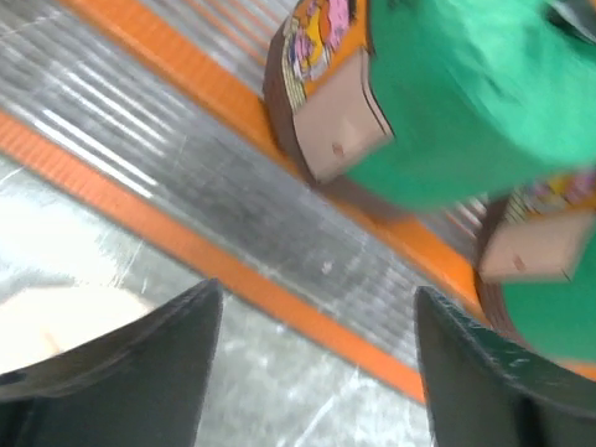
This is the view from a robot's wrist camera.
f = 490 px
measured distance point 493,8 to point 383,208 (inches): 4.2
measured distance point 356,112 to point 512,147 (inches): 2.2
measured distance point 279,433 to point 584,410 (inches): 14.2
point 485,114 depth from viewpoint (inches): 5.4
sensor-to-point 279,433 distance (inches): 14.8
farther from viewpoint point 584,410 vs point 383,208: point 383,208
